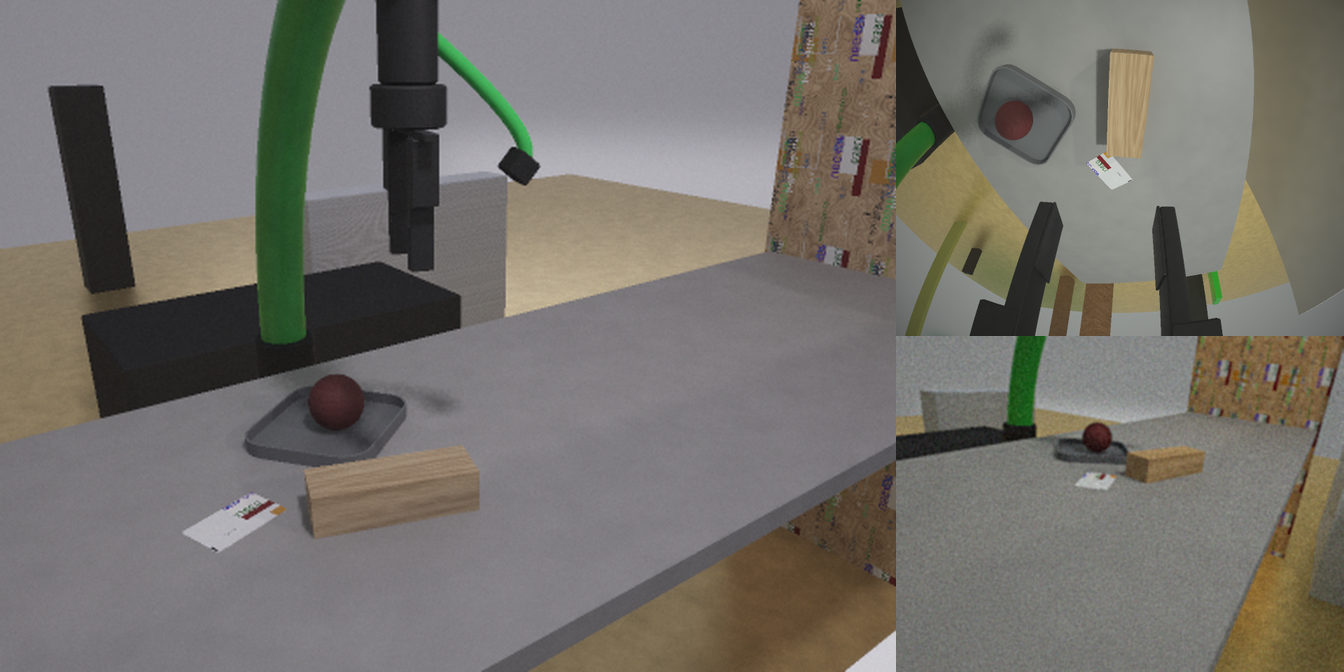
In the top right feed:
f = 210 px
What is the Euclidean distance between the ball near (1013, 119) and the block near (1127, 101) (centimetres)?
17.2
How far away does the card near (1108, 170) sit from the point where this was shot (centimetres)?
41.6
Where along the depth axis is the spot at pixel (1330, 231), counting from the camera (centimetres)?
36.3
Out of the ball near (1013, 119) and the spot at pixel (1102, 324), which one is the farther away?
spot at pixel (1102, 324)
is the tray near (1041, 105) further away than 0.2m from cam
yes
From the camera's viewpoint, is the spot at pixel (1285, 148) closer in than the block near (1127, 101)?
no
